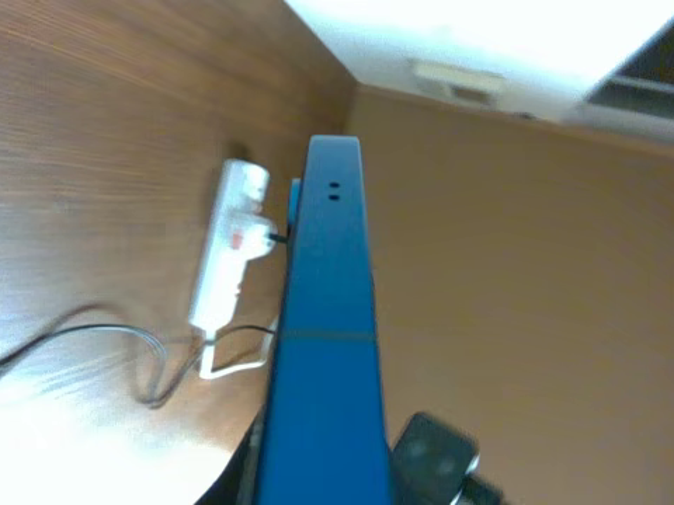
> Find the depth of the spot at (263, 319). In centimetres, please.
77.6
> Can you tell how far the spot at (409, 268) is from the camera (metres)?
0.860
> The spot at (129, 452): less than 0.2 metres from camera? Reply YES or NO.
NO
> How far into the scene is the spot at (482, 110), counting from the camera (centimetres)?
82.7
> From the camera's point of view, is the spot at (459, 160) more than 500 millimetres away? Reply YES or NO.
YES
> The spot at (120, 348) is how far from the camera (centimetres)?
43.6
